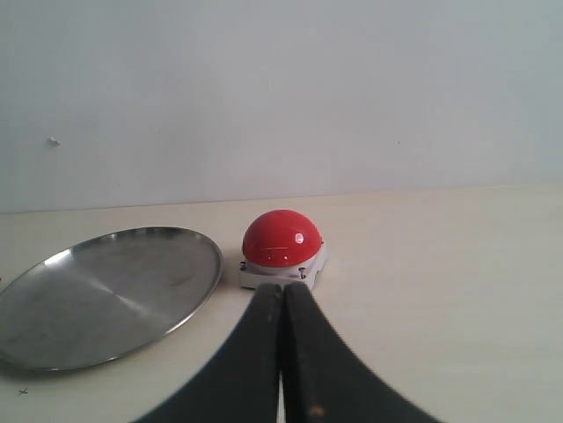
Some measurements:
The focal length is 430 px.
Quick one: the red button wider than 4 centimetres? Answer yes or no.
yes
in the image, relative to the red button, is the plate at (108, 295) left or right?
left
